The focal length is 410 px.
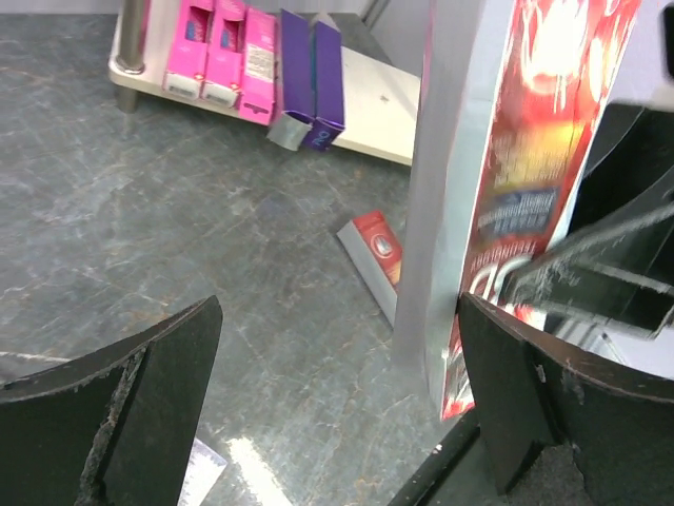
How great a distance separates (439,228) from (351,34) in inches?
31.15

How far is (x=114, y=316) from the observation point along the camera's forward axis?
39.5 centimetres

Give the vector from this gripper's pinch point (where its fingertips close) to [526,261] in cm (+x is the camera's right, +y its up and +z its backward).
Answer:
(7.8, 1.5, -2.3)

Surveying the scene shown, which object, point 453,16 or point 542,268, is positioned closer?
point 453,16

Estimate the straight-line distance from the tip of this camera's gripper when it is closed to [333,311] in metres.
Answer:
0.37

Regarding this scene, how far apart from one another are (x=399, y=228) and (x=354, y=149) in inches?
5.53

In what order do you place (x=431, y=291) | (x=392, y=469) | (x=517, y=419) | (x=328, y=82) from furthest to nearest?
(x=328, y=82) > (x=392, y=469) > (x=431, y=291) > (x=517, y=419)

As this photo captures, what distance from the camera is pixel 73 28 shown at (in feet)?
1.67

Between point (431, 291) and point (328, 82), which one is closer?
point (431, 291)

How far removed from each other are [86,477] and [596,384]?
9.1 cm

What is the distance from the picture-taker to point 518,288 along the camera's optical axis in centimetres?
17.3

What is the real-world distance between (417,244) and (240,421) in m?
0.34

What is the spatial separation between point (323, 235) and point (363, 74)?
0.933 ft

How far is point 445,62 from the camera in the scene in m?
0.12

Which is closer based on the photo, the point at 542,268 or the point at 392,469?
the point at 542,268

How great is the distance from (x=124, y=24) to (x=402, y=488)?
1.865 ft

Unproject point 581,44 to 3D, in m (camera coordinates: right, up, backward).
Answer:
(0.078, 0.069, -0.134)

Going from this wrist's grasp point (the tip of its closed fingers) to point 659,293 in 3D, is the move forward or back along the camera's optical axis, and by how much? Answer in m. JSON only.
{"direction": "forward", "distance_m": 0.036}

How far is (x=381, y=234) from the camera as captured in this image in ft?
1.82

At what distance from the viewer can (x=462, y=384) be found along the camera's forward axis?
0.574ft

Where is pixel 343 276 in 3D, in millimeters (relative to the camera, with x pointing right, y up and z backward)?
(1, -29, -548)

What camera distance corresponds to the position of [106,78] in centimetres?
50.1

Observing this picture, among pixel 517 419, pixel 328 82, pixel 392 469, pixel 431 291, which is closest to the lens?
pixel 517 419

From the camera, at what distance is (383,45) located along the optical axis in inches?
33.61

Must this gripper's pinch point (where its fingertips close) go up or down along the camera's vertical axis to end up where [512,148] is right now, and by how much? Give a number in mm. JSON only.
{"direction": "up", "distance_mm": 55}

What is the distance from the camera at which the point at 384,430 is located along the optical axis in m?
0.48

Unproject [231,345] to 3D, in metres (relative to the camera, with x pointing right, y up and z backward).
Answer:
(-0.119, -0.096, -0.438)
